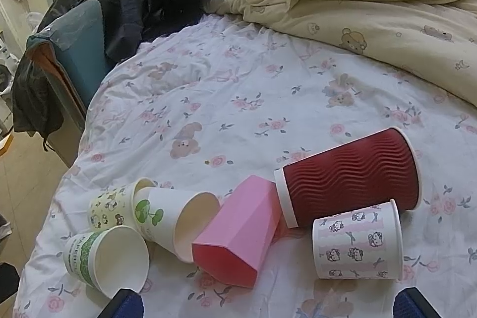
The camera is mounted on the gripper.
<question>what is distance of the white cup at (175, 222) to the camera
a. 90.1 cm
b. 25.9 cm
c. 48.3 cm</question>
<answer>b.</answer>
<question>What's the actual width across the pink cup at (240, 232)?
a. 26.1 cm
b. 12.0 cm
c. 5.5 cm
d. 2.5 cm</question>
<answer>c.</answer>
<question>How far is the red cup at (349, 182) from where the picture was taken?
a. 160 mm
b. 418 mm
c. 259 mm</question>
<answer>c.</answer>
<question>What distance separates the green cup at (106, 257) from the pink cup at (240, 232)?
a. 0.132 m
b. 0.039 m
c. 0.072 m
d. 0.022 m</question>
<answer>a.</answer>
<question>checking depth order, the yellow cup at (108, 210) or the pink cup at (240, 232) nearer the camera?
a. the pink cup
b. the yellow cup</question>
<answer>a.</answer>
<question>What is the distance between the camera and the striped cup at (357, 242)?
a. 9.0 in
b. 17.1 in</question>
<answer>a.</answer>
